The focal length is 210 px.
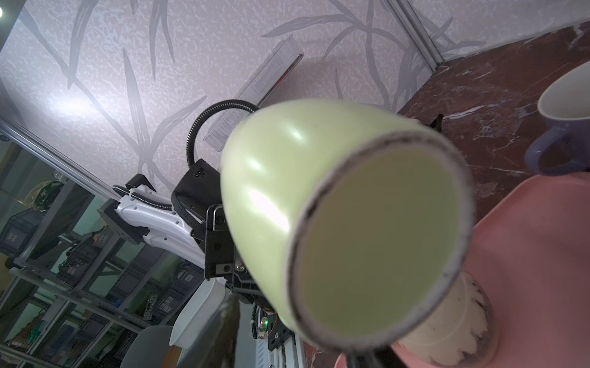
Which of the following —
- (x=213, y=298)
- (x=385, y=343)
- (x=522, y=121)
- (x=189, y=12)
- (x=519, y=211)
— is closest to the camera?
(x=385, y=343)

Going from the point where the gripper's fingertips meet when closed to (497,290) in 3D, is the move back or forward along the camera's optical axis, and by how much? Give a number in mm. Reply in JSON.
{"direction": "forward", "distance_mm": 131}

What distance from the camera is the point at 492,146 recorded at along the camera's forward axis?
33.7 cm

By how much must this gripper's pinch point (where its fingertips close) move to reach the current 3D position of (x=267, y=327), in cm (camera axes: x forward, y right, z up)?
(38.3, -4.4, -25.7)

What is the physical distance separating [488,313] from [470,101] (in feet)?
1.383

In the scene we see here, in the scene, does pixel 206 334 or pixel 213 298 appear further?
pixel 213 298

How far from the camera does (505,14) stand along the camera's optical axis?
1.497 ft

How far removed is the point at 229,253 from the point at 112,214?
1.024 feet

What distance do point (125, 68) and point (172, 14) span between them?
0.204 metres

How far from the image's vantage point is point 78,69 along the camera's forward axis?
0.601 metres

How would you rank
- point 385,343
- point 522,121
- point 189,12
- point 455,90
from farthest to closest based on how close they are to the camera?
1. point 189,12
2. point 455,90
3. point 522,121
4. point 385,343

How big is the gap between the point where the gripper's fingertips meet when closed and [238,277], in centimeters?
9.4

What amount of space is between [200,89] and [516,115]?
73.7 centimetres

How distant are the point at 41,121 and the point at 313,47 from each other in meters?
0.857

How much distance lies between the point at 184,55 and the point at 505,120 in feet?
2.524

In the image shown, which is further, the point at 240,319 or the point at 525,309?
the point at 240,319

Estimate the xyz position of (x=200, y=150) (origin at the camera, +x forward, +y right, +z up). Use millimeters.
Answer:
(698, -292, 109)

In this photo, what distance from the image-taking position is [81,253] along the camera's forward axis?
202.3 cm

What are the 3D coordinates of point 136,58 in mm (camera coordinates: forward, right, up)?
(609, -442, 350)

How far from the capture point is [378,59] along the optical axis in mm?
671

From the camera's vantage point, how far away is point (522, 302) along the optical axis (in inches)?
8.13

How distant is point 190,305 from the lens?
81.5cm

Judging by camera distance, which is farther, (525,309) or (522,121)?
(522,121)

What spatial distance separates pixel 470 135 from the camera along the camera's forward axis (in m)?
0.384

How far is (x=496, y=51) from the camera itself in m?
0.469

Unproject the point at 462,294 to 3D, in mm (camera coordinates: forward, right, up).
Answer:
(185, 157, -91)

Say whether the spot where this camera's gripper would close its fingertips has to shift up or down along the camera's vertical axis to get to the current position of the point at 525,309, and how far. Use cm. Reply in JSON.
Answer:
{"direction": "down", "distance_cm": 6.3}
